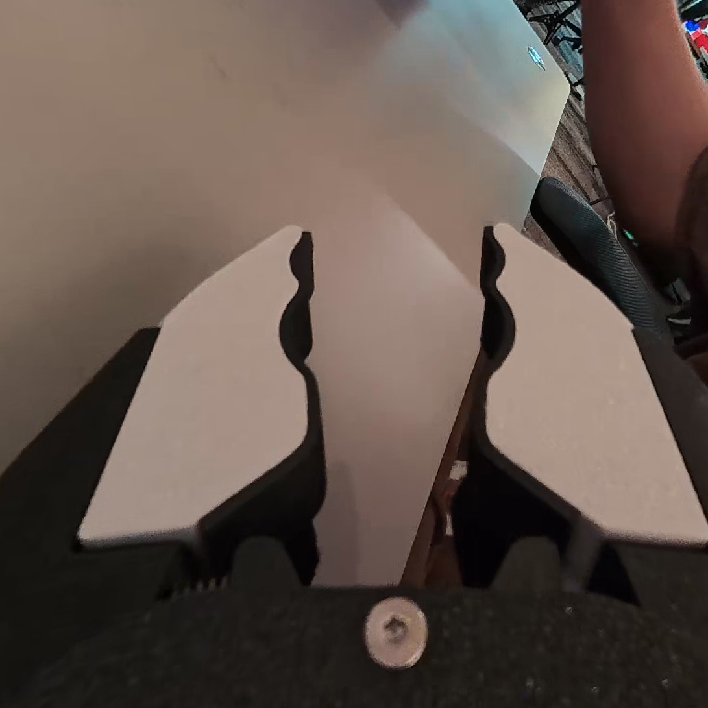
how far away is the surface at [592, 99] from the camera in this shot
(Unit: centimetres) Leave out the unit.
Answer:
38.4
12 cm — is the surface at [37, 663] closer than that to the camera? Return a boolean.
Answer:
True
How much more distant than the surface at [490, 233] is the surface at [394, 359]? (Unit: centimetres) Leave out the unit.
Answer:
11.3
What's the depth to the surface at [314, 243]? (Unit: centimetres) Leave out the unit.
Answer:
22.0
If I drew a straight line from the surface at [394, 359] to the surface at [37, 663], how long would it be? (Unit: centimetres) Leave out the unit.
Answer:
17.9
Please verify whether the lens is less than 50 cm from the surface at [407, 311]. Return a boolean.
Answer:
True
